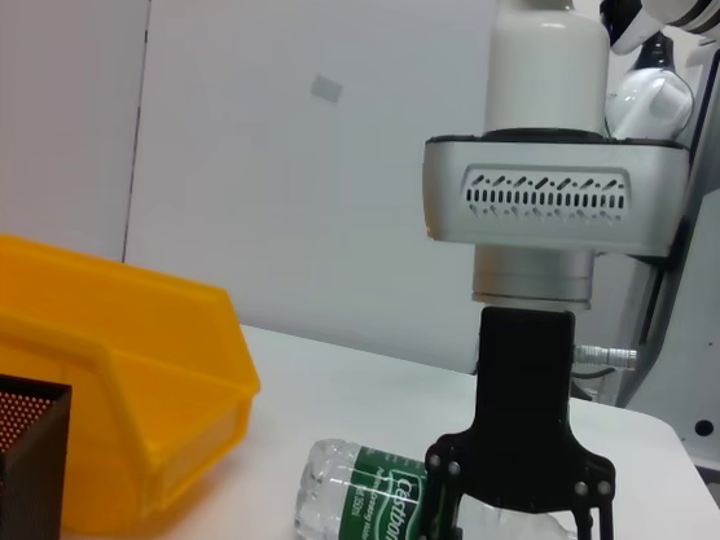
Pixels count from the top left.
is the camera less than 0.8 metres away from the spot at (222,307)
Yes
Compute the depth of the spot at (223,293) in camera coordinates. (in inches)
Around 20.8 inches.
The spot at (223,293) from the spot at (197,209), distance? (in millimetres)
It comes to 361 millimetres.
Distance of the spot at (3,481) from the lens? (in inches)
11.7 inches.
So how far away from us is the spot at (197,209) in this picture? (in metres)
Approximately 0.869 metres.
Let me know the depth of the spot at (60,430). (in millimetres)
It's about 351 millimetres away.
